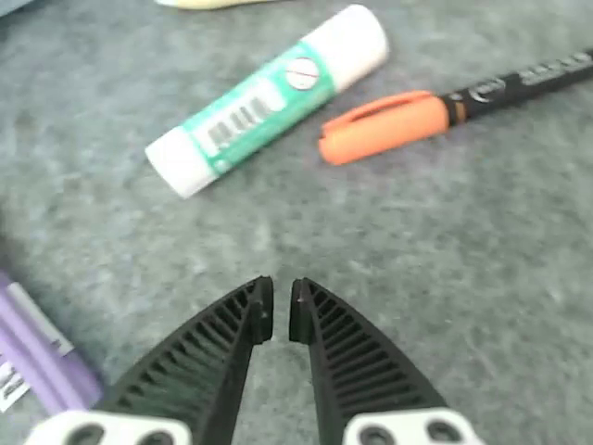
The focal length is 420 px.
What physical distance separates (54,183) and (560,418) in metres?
0.183

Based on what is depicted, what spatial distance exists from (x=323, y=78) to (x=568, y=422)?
0.431ft

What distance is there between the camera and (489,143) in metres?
0.141

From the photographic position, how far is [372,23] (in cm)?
13.0

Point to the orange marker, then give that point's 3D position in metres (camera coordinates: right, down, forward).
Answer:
[388, 124], at (0.031, -0.030, 0.132)

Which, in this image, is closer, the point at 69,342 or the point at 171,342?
the point at 171,342

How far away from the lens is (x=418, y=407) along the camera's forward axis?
3.22 inches

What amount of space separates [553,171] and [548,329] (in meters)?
0.051

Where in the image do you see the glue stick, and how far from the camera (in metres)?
(269, 97), 0.126 metres

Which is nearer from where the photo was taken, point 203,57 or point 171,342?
point 171,342

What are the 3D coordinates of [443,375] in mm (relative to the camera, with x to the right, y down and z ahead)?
(48, 49, 134)

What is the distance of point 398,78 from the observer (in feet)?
0.474

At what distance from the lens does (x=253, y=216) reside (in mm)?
141

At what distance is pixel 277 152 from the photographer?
14.3 cm

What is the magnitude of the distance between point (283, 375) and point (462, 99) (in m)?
0.105

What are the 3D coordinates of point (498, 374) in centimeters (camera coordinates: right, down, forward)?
(6.5, 4.9, 13.3)

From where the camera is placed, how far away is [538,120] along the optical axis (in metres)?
0.141

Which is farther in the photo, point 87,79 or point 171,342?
point 87,79

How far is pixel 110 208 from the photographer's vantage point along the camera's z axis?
0.144 m
